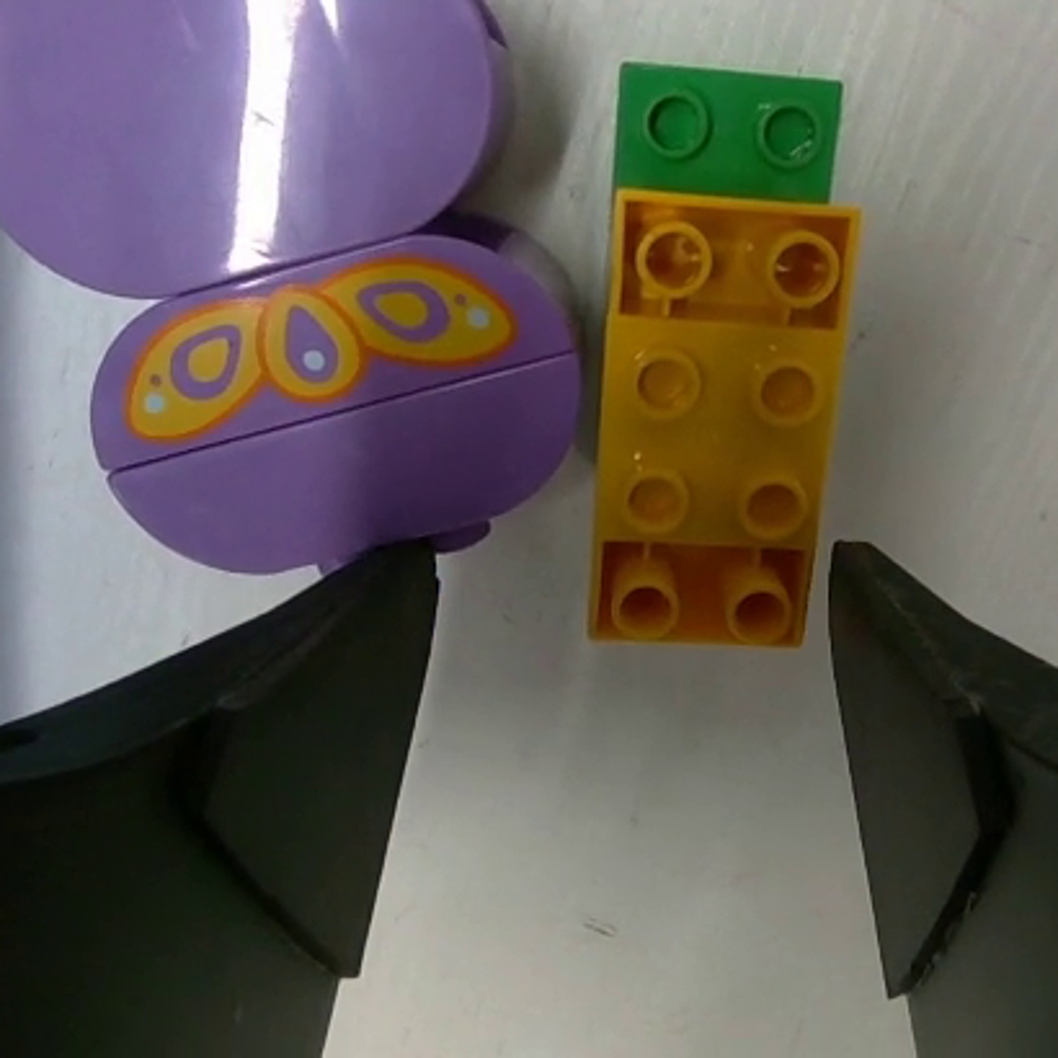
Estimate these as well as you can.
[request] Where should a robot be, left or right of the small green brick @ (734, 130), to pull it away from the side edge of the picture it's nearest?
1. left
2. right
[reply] 1. left
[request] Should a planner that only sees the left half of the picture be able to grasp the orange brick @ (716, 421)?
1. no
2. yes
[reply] 1. no
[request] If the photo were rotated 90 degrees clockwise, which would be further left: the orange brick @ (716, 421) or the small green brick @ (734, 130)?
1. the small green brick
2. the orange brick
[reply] 2. the orange brick
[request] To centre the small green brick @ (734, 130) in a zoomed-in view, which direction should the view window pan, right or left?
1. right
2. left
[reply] 1. right
